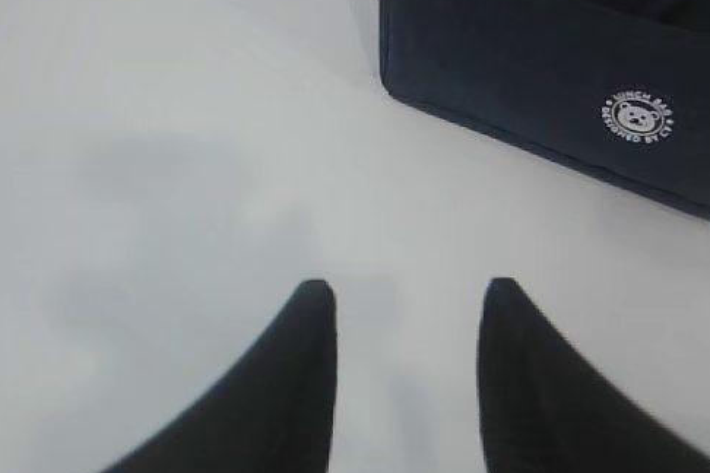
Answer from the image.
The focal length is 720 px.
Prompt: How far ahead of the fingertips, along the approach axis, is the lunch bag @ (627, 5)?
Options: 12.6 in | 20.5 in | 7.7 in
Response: 7.7 in

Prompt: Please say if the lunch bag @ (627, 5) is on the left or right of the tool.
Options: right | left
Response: right

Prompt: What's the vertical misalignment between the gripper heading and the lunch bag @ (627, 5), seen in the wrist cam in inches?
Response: 0.7 in up

